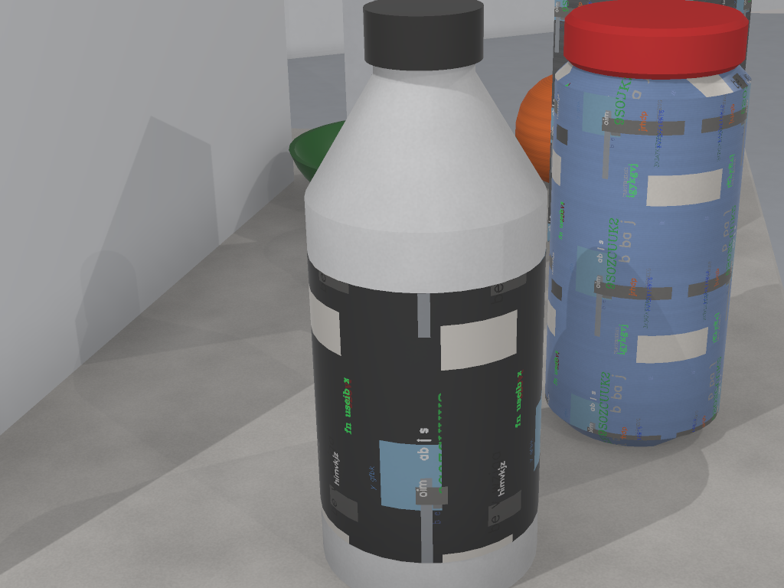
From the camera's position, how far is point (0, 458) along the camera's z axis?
406mm

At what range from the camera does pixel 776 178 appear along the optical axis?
9.140 feet

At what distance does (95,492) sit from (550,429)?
15.6 cm

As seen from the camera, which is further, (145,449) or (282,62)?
(282,62)

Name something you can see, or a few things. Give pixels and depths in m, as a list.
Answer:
- bottle (427, 315): 0.292 m

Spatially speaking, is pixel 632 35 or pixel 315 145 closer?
pixel 632 35

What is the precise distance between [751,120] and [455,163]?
3158 millimetres

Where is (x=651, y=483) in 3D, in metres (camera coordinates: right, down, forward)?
(0.084, 0.061, 0.382)

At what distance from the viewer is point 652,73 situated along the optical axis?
350 millimetres

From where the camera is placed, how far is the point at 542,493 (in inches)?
14.89

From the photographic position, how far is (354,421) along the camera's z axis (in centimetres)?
31.2

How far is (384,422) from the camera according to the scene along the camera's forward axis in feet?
1.005

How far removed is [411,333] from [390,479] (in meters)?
0.044

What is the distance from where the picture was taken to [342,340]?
304mm

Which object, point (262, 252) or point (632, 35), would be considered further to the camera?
point (262, 252)

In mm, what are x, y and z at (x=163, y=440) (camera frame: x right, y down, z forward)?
(-80, 51, 415)

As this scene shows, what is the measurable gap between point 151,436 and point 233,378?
5.0 centimetres

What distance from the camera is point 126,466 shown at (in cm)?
39.9
